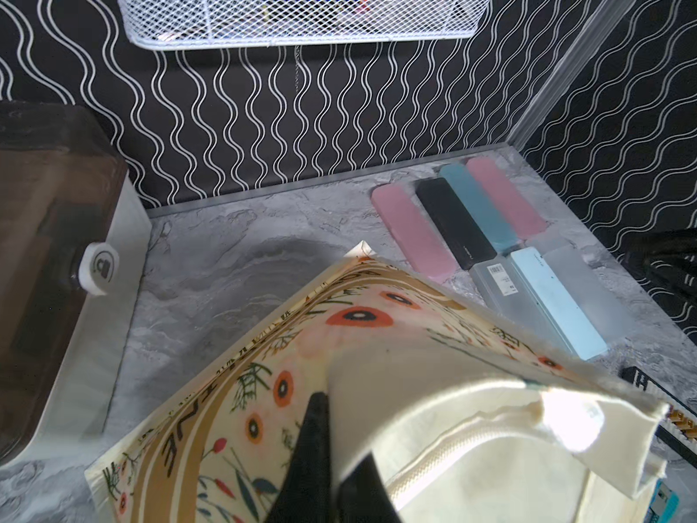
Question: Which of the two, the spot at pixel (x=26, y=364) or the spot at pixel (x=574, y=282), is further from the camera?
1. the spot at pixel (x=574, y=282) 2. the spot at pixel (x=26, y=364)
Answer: 1.

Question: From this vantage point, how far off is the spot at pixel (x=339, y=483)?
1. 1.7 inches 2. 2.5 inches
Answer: 2.

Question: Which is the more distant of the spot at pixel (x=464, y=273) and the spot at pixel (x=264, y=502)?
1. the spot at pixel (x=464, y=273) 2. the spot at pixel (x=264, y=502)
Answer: 1.

